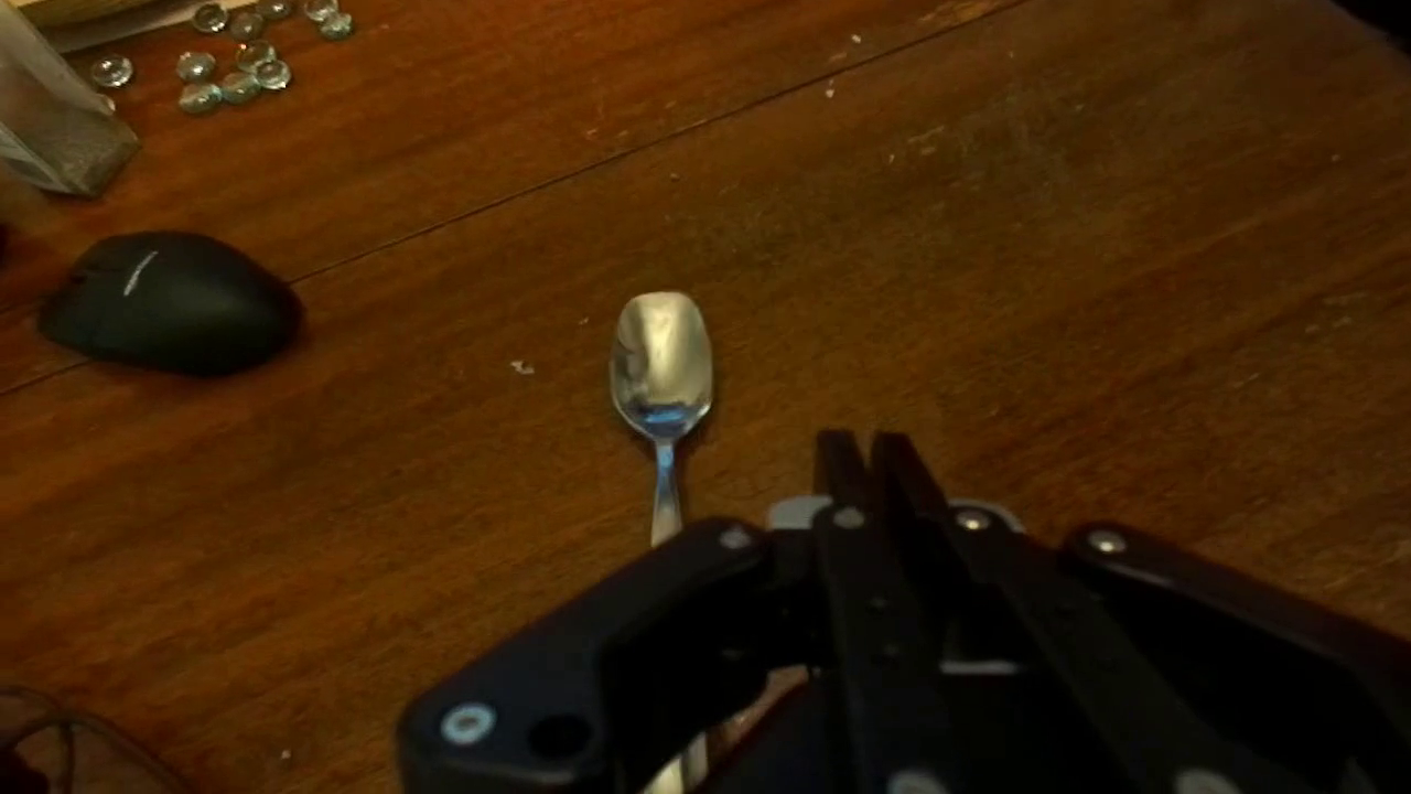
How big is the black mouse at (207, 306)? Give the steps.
True span ≈ 9.6 cm
Endpoints: (63, 284), (299, 321)
Apparent span = √((299 - 63)² + (321 - 284)²) = 239 px
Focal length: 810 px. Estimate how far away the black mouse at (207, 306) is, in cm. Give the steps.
Depth = focal length × true span / apparent span = 810 × 9.6 / 239 = 32.5 cm
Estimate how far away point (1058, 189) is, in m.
0.343
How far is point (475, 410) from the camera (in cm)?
31.8
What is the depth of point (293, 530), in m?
0.300
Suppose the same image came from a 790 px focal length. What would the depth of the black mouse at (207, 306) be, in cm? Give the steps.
Depth = focal length × true span / apparent span = 790 × 9.6 / 239 = 31.7 cm
